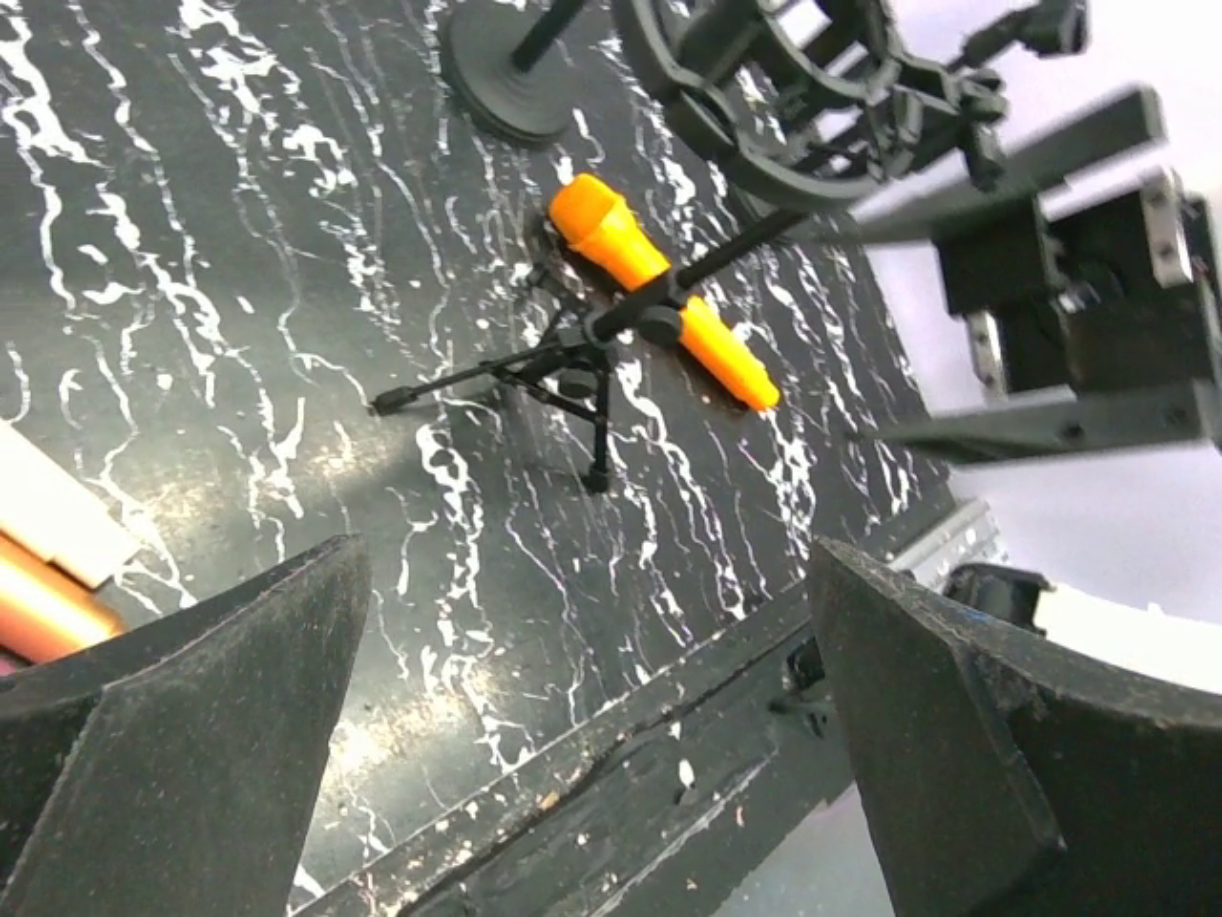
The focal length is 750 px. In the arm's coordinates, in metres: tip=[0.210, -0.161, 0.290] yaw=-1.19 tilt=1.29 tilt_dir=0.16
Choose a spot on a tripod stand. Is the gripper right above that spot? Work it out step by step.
Tripod stand: at (575, 352)
Where the gripper would land: (241, 652)
Gap right in the image ≈ 0.124 m
Gap up in the image ≈ 0.161 m
Image right, in the arm's axes = (cos(yaw), sin(yaw)) = (cos(-1.19), sin(-1.19)) = (0.372, -0.928)
Image up, in the arm's axes = (-sin(yaw), cos(yaw)) = (0.928, 0.372)
Move = gap right · image right + gap up · image up = 0.124 · (0.372, -0.928) + 0.161 · (0.928, 0.372) = (0.196, -0.055) m
Target = tip + move = (0.210, -0.161) + (0.196, -0.055) = (0.406, -0.216) m
Length of the move = √(0.196² + (-0.055)²) = 0.204 m
Lined up (within 0.02 m)? 0.204 ≥ 0.02, so no
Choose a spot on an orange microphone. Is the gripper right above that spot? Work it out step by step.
Orange microphone: at (596, 220)
Where the gripper would land: (241, 652)
Gap right in the image ≈ 0.167 m
Gap up in the image ≈ 0.292 m
Image right, in the arm's axes = (cos(yaw), sin(yaw)) = (cos(-1.19), sin(-1.19)) = (0.372, -0.928)
Image up, in the arm's axes = (-sin(yaw), cos(yaw)) = (0.928, 0.372)
Move = gap right · image right + gap up · image up = 0.167 · (0.372, -0.928) + 0.292 · (0.928, 0.372) = (0.333, -0.046) m
Target = tip + move = (0.210, -0.161) + (0.333, -0.046) = (0.543, -0.207) m
Length of the move = √(0.333² + (-0.046)²) = 0.336 m
Lined up (within 0.02 m)? 0.336 ≥ 0.02, so no
